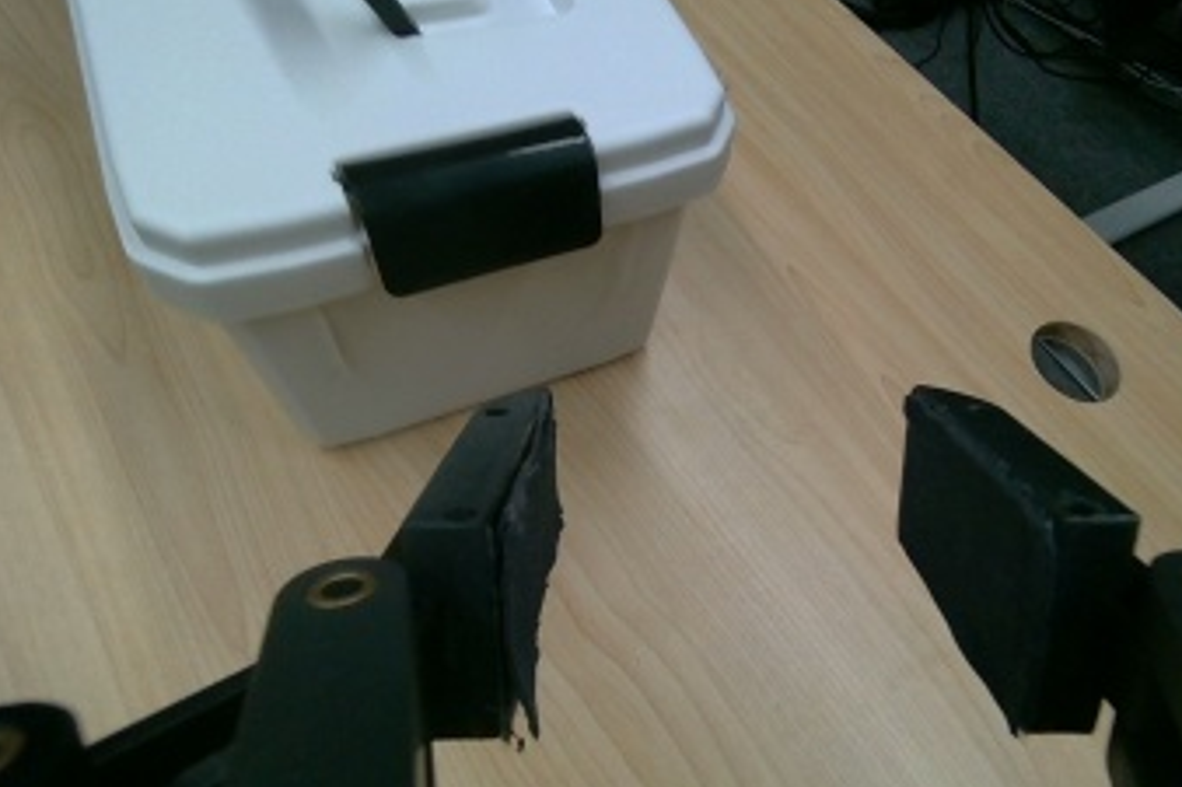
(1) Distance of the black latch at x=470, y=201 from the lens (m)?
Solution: About 0.21 m.
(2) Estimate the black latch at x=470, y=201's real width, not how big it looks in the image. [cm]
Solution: About 4 cm.
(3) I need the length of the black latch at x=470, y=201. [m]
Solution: About 0.06 m.
